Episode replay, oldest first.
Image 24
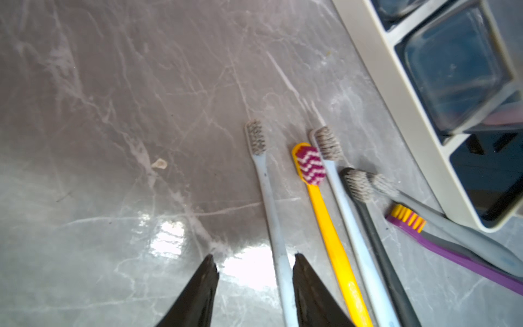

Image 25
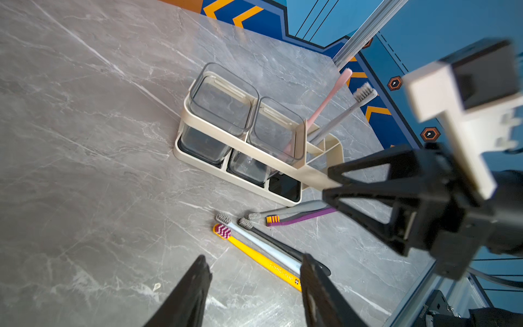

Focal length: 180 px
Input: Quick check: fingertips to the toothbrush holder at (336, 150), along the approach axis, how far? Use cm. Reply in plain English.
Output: Looking down the gripper's axis, the fingertips are behind the toothbrush holder at (336, 150) by 19 cm.
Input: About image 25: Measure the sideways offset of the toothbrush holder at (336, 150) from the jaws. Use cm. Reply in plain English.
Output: With respect to the gripper tips, the lateral displacement of the toothbrush holder at (336, 150) is 12 cm right.
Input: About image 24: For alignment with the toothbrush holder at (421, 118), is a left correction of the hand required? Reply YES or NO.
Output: NO
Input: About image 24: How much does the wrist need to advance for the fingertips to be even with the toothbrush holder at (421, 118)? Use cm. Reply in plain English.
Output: Projected onto the approach axis, the distance from the fingertips to the toothbrush holder at (421, 118) comes to 5 cm.
